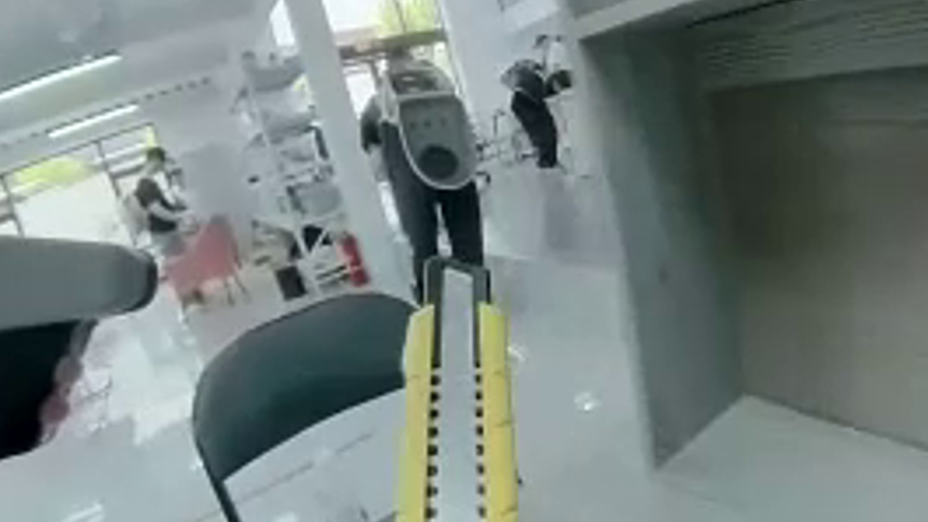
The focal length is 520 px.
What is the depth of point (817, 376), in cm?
38.5
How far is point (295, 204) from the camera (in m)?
4.33
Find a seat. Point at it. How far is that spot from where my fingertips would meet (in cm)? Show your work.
Where the fingertips would meet: at (427, 519), depth ≈ 10.7 cm
Seat: at (302, 369), depth ≈ 83.5 cm
Ahead = object depth − fingertip depth = 83.5 − 10.7 = 72.8 cm
Right of the fingertips ≈ -25.1 cm
Down from the fingertips ≈ 10.8 cm
Straight-line distance = √(ahead² + right² + down²) = √(72.8² + (-25.1)² + 10.8²) = 77.8 cm
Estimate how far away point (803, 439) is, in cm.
37.8
